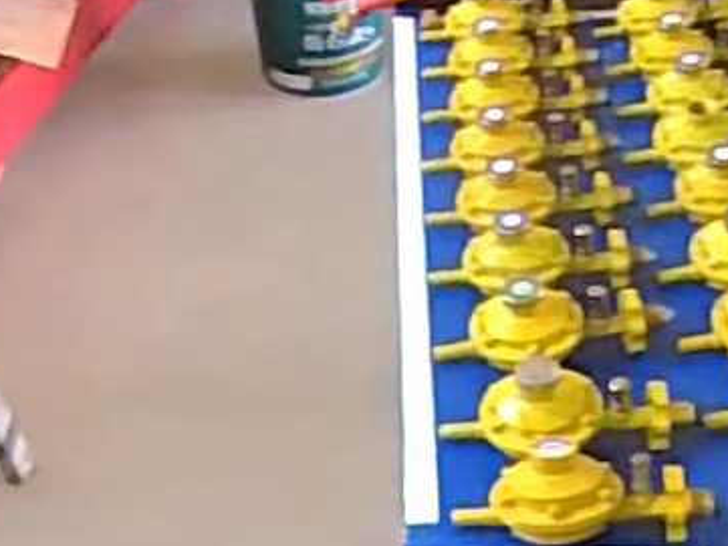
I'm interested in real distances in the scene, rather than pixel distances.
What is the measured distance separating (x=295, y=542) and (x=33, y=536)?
1.256 feet

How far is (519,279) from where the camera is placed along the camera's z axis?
1.063 metres

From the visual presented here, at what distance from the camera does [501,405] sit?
0.951m

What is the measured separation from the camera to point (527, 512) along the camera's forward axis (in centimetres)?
86.5

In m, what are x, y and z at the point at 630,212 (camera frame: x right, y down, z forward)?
(0.233, -0.053, 1.165)

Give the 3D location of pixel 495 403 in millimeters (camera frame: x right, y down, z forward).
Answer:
(93, 93, 958)

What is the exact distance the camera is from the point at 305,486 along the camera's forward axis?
204.9 centimetres

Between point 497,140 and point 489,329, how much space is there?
0.941 feet

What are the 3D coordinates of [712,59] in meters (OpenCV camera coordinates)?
(0.362, -0.223, 1.366)

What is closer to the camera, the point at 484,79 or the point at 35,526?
the point at 484,79

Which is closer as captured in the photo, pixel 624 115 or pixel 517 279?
pixel 517 279

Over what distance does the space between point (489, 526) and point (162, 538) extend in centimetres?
118.7

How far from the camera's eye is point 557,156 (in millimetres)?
1259

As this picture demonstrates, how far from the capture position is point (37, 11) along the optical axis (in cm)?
285.2

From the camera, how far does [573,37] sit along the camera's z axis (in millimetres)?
1453

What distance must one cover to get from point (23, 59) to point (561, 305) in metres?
1.968

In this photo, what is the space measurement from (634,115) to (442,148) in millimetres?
194

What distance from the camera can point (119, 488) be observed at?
6.890 ft

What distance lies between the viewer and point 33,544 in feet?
6.674

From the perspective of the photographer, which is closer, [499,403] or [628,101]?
[499,403]

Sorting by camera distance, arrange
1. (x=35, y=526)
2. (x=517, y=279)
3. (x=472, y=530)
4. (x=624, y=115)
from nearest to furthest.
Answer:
(x=472, y=530) → (x=517, y=279) → (x=624, y=115) → (x=35, y=526)

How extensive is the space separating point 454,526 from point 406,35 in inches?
31.18

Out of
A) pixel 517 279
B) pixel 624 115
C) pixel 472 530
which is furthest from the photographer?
pixel 624 115
